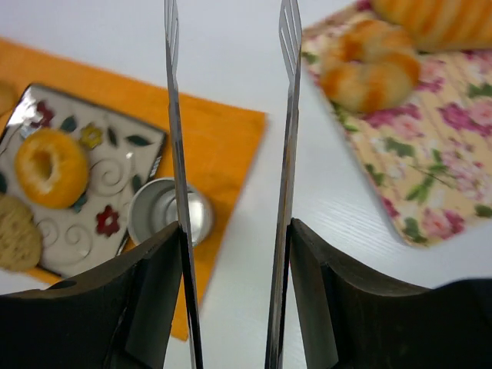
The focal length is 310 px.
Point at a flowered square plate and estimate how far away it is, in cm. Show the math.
Pixel: (84, 234)
Edges: (43, 236), (98, 106)
Apparent size = sqrt((98 - 43)^2 + (236 - 106)^2) = 141 px
Real size: about 17.8 cm
Depth = focal length * real size / apparent size = 310 * 17.8 / 141 = 39.1 cm
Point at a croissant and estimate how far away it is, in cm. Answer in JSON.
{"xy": [440, 24], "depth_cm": 31.9}
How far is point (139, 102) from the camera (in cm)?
38.9
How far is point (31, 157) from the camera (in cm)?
35.6
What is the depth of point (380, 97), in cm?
32.6
